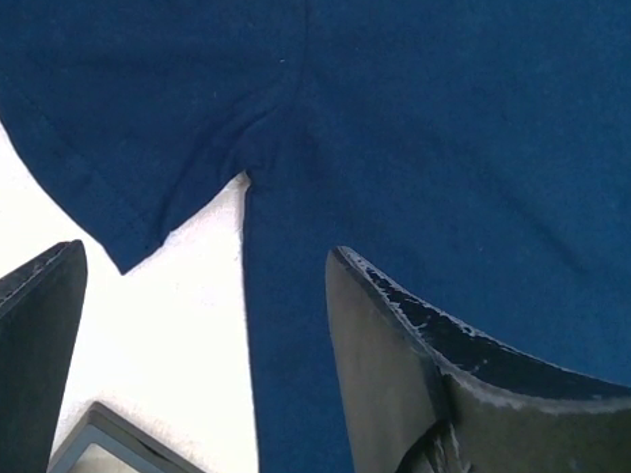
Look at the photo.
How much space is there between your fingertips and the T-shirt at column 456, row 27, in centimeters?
That's about 18.2 centimeters.
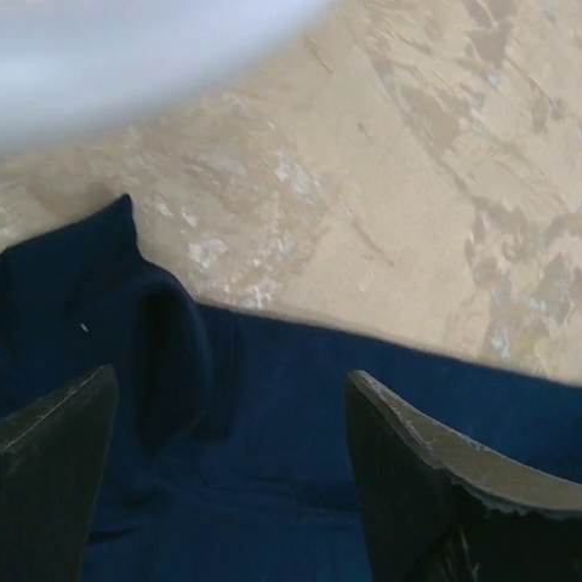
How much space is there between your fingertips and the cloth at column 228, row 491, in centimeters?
That's about 11.7 centimeters.
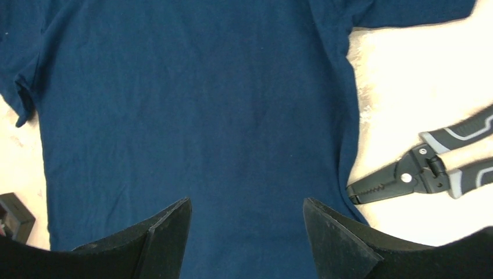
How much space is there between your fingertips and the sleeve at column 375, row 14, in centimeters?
That's about 18.6 centimeters.
